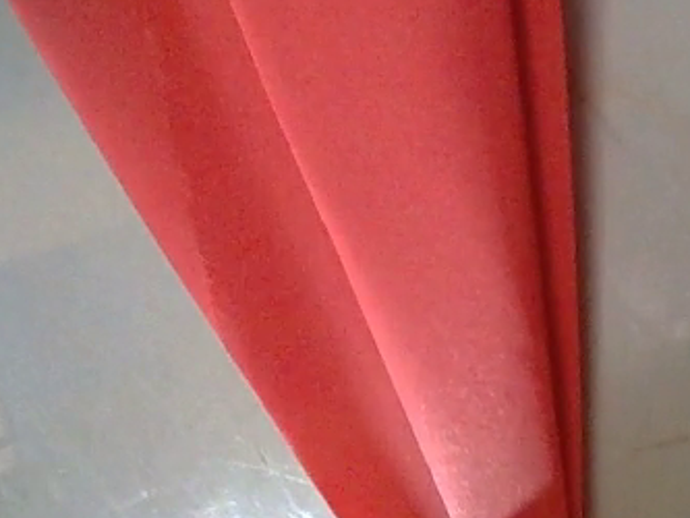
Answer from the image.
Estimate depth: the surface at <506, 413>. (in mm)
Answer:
71 millimeters
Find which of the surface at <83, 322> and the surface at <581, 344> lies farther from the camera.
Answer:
the surface at <83, 322>
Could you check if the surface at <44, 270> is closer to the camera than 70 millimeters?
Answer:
no
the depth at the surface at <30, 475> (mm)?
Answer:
222 millimeters
